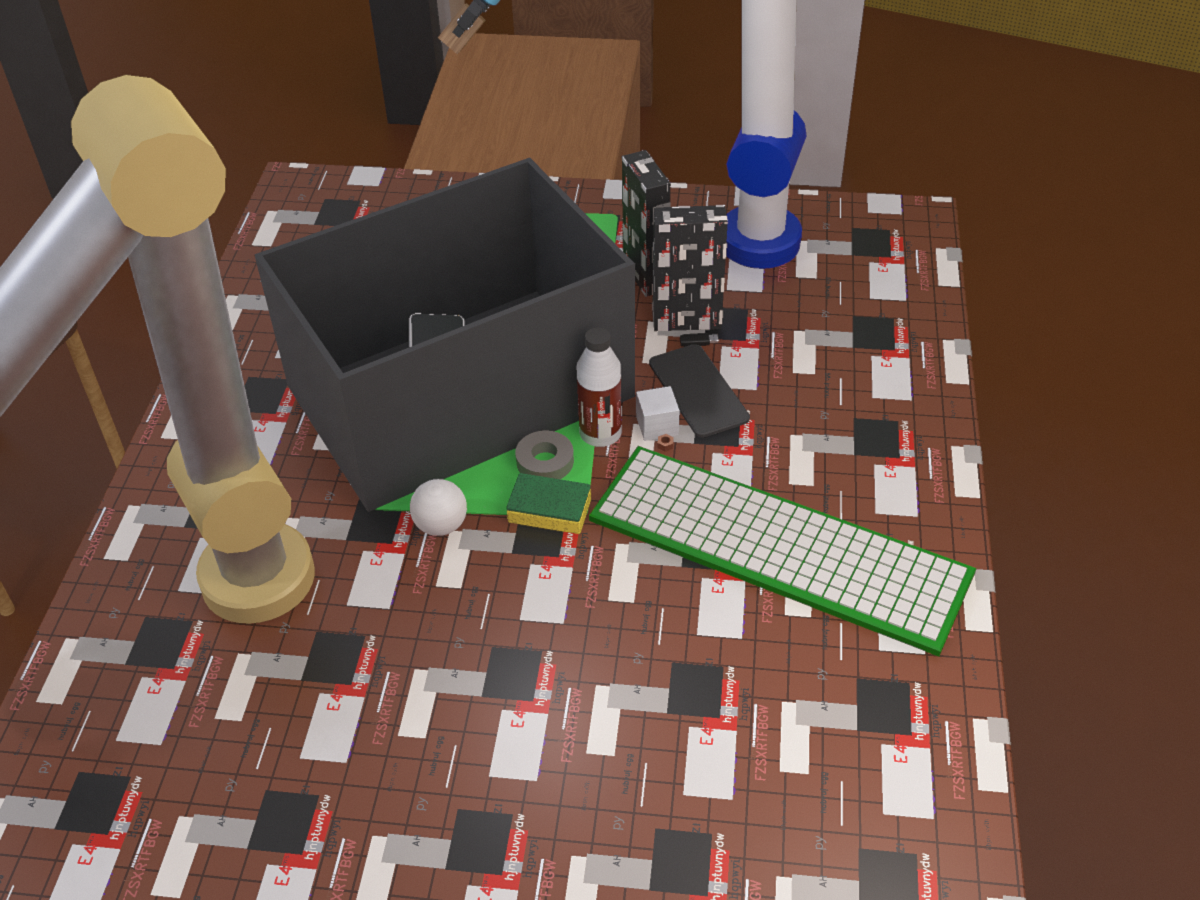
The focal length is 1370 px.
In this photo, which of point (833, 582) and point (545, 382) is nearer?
point (833, 582)

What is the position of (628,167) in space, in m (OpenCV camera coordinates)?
(0.038, -0.379, 1.843)

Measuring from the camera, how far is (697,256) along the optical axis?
179.1cm

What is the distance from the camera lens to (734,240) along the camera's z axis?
6.439 ft

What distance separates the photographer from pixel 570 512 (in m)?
1.619

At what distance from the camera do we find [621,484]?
1.666 meters

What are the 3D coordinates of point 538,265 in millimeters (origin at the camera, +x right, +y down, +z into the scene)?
(-85, -254, 1894)

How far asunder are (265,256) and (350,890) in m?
0.757

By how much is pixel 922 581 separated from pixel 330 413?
2.344 ft

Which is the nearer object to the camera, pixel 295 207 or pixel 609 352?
pixel 609 352

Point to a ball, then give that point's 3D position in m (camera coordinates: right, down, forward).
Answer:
(438,507), at (-0.187, 0.066, 1.588)

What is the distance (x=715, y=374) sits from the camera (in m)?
1.810

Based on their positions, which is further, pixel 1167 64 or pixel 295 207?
pixel 1167 64

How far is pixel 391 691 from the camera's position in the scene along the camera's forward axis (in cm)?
148.7

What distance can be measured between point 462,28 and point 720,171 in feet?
6.314

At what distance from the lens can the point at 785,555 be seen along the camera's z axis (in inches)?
62.53

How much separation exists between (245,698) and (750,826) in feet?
1.823

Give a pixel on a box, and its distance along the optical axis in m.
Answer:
(640, 212), 1.849 m

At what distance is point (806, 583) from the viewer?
61.25 inches
